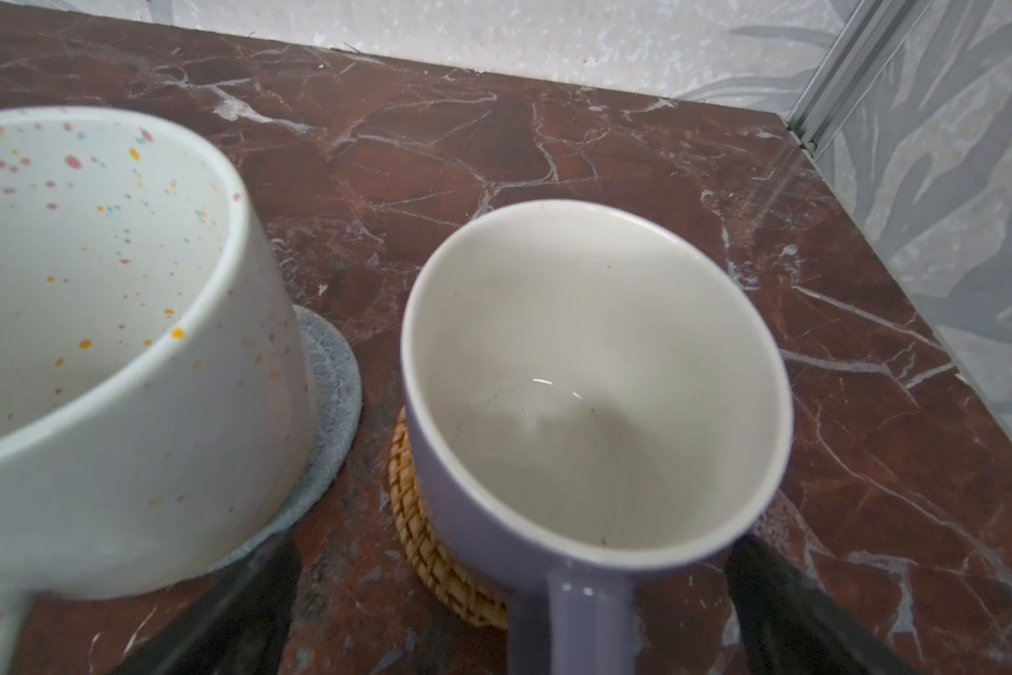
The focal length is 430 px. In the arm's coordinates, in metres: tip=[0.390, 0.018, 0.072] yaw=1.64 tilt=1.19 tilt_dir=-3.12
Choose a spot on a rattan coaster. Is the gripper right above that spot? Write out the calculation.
Rattan coaster: at (460, 590)
Going straight down, the gripper lands at: (501, 554)
Error right in the image ≈ -0.007 m
Error up in the image ≈ 0.003 m
Image right, in the arm's axes = (cos(yaw), sin(yaw)) = (cos(1.64), sin(1.64)) = (-0.069, 0.998)
Image up, in the arm's axes = (-sin(yaw), cos(yaw)) = (-0.998, -0.069)
Move = error right · image right + error up · image up = -0.007 · (-0.069, 0.998) + 0.003 · (-0.998, -0.069) = (-0.003, -0.007) m
Goal = tip + move = (0.390, 0.018) + (-0.003, -0.007) = (0.387, 0.011) m
Length of the move = √((-0.003)² + (-0.007)²) = 0.008 m
Lined up (within 0.02 m)? 0.008 < 0.02, so yes
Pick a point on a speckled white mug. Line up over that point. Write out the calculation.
Speckled white mug: at (110, 392)
Going straight down, the gripper lands at: (501, 554)
Error right in the image ≈ -0.065 m
Error up in the image ≈ 0.012 m
Image right, in the arm's axes = (cos(yaw), sin(yaw)) = (cos(1.64), sin(1.64)) = (-0.069, 0.998)
Image up, in the arm's axes = (-sin(yaw), cos(yaw)) = (-0.998, -0.069)
Move = error right · image right + error up · image up = -0.065 · (-0.069, 0.998) + 0.012 · (-0.998, -0.069) = (-0.007, -0.066) m
Goal = tip + move = (0.390, 0.018) + (-0.007, -0.066) = (0.383, -0.048) m
Length of the move = √((-0.007)² + (-0.066)²) = 0.066 m
Lined up to begin with (within 0.02 m)? 0.066 ≥ 0.02, so no
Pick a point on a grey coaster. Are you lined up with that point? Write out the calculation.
Grey coaster: at (328, 352)
Going straight down, the gripper lands at: (501, 554)
Error right in the image ≈ -0.067 m
Error up in the image ≈ 0.084 m
Image right, in the arm's axes = (cos(yaw), sin(yaw)) = (cos(1.64), sin(1.64)) = (-0.069, 0.998)
Image up, in the arm's axes = (-sin(yaw), cos(yaw)) = (-0.998, -0.069)
Move = error right · image right + error up · image up = -0.067 · (-0.069, 0.998) + 0.084 · (-0.998, -0.069) = (-0.079, -0.073) m
Goal = tip + move = (0.390, 0.018) + (-0.079, -0.073) = (0.311, -0.055) m
Length of the move = √((-0.079)² + (-0.073)²) = 0.108 m
Lined up (within 0.02 m)? 0.108 ≥ 0.02, so no
